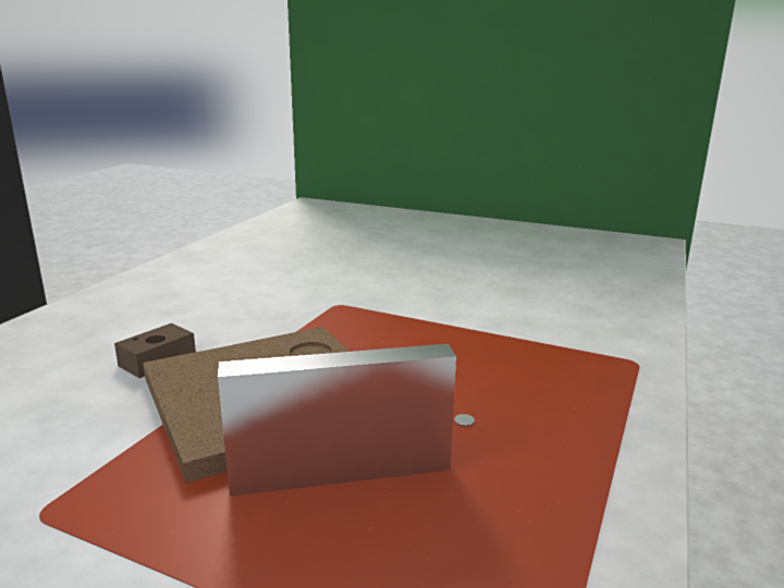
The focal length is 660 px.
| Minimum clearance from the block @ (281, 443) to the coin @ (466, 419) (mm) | 49 millimetres |
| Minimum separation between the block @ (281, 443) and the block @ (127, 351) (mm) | 213 millimetres |
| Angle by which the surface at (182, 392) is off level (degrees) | 0 deg |
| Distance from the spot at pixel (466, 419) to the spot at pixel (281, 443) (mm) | 191 millimetres |
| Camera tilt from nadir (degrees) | 68 deg |
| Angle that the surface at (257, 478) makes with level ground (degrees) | 90 deg |
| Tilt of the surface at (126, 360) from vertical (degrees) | 0 deg |
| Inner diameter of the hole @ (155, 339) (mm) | 21 millimetres |
